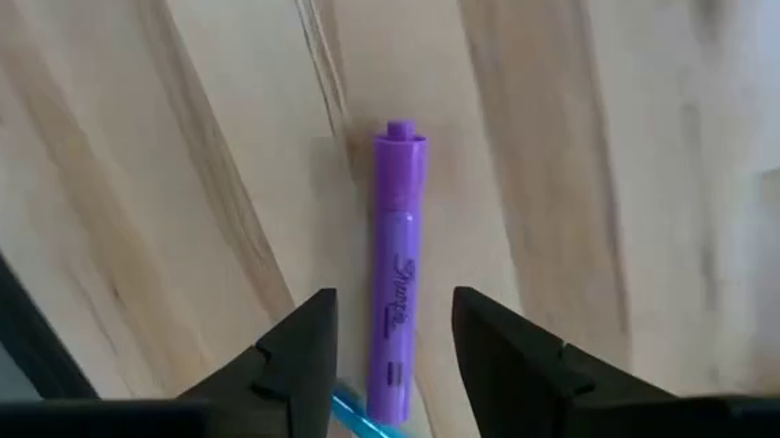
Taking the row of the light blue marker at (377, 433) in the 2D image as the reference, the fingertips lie above it.
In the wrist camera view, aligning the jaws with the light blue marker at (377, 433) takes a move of 1 mm to the left and 94 mm down.
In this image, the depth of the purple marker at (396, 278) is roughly 158 mm.
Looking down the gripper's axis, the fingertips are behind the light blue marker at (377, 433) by 51 mm.
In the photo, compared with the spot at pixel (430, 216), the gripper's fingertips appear lower.
